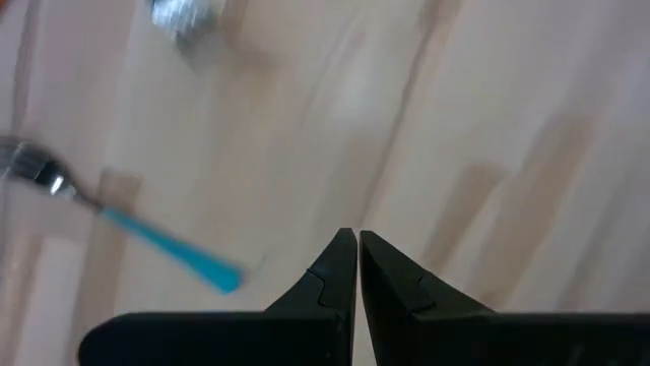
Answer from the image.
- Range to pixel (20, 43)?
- The depth is 175 mm.
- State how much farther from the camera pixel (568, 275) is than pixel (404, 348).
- Estimated 206 mm.
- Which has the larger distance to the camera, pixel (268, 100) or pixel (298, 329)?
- My answer is pixel (268, 100).
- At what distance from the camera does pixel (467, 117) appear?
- Estimated at 220 mm.
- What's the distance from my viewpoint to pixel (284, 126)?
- I'd estimate 205 mm.
